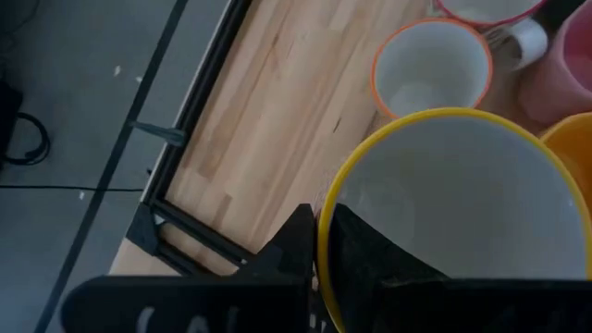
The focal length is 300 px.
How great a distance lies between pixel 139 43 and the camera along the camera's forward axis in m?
1.61

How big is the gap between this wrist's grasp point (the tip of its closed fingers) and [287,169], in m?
0.30

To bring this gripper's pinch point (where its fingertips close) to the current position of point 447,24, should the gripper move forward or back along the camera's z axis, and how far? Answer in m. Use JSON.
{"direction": "forward", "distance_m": 0.115}

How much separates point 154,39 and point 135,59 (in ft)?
0.51

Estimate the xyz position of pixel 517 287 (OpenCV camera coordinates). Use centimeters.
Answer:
(2.6, 1.4, 3.5)

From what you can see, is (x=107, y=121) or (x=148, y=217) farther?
(x=107, y=121)

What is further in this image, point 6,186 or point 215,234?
point 6,186

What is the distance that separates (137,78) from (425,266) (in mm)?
1840

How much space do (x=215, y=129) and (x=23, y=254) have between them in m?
2.01

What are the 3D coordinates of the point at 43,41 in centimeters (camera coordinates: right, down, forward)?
(-157.7, -79.6, 183.9)

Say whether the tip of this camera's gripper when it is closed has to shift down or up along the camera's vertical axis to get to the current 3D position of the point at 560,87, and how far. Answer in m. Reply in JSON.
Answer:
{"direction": "up", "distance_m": 0.079}

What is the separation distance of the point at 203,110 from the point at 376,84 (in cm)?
30.8

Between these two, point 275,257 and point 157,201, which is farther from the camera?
point 157,201

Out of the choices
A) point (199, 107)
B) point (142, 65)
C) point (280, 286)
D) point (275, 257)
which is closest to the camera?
point (280, 286)

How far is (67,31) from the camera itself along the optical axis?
5.876ft

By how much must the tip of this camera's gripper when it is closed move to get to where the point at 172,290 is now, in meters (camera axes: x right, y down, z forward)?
(-0.025, -0.005, -0.075)

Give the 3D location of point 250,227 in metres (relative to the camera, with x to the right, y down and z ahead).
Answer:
(-0.067, 0.080, 0.417)

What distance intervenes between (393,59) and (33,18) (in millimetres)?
2563

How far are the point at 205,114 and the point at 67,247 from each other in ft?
5.56

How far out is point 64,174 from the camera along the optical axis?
168.5cm

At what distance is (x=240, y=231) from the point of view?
16.56 inches

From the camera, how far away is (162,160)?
1.485 feet

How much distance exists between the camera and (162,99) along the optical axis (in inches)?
60.11

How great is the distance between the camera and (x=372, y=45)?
390mm

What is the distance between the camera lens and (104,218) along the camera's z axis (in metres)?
1.56

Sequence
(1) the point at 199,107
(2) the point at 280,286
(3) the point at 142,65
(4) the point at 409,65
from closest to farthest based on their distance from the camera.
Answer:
(2) the point at 280,286, (4) the point at 409,65, (1) the point at 199,107, (3) the point at 142,65

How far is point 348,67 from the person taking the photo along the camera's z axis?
39.7 cm
